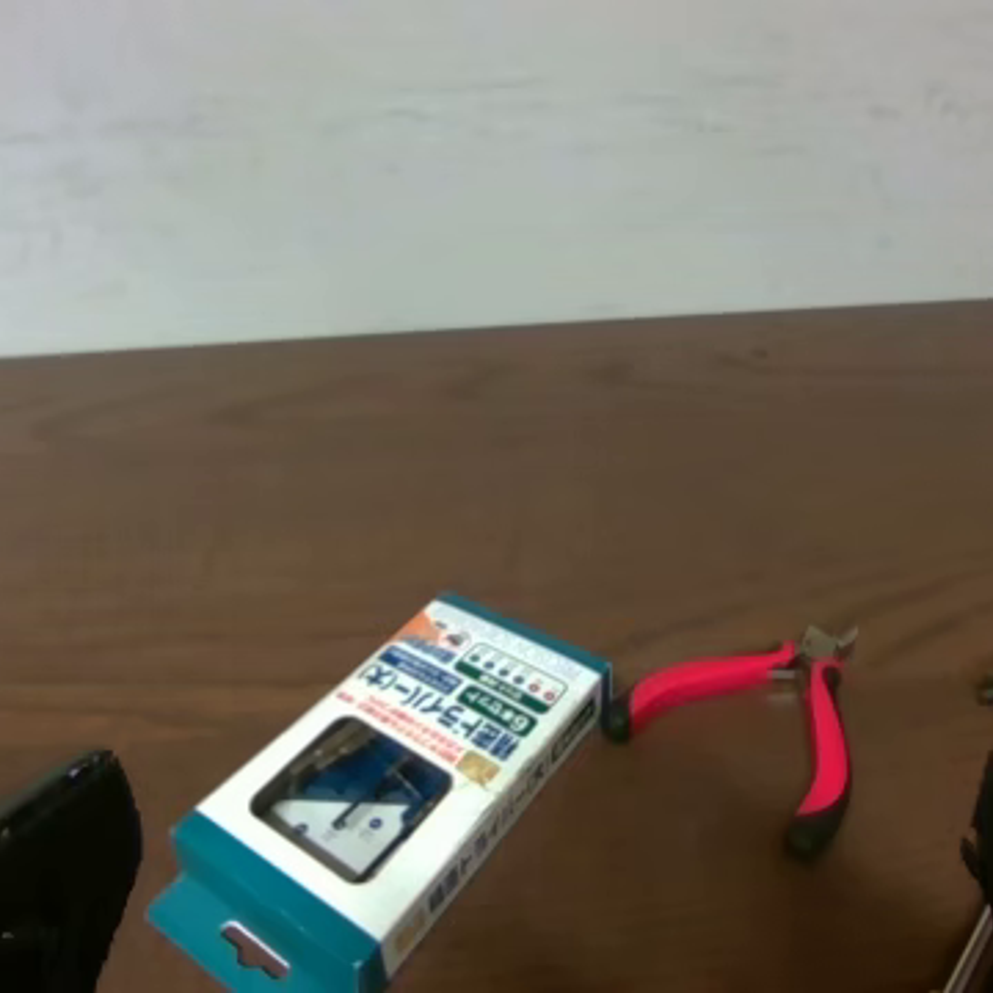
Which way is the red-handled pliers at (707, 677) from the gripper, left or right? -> right
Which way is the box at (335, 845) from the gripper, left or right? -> left
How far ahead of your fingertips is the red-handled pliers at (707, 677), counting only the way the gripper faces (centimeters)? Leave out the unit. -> 19.6
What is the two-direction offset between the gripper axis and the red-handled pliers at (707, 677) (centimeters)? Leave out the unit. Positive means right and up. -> 6.0, -12.4
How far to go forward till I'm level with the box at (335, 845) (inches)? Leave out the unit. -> 4.9
